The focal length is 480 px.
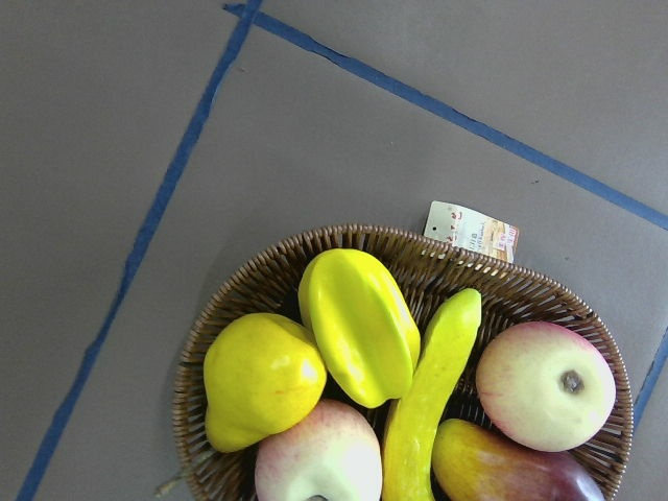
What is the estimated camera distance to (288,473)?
0.269 meters

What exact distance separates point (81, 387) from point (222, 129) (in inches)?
7.93

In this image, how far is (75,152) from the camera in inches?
12.74

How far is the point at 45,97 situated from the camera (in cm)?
32.0

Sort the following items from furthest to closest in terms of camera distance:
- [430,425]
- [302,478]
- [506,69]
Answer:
[506,69] > [430,425] > [302,478]

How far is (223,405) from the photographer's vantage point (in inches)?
10.40

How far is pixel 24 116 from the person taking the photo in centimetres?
31.8

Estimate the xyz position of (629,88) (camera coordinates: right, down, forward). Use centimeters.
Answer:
(22.9, -12.5, 37.4)

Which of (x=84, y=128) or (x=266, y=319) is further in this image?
(x=84, y=128)

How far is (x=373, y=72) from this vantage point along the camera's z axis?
347 mm

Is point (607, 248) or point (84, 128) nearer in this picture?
point (84, 128)

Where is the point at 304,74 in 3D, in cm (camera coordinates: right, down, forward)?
(-2.2, -12.3, 34.1)

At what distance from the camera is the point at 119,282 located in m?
0.330

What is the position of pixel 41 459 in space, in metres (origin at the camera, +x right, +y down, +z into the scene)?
(-0.200, 0.143, 0.326)

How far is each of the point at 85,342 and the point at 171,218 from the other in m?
0.103

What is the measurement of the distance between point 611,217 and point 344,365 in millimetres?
249

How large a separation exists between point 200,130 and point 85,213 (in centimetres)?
9.6

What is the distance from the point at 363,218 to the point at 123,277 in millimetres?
172

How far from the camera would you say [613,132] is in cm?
37.3

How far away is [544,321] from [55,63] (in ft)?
1.208

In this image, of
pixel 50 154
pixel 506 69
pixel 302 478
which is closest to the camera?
pixel 302 478

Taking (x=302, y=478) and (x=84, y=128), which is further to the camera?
(x=84, y=128)

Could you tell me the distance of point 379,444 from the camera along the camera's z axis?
12.34 inches
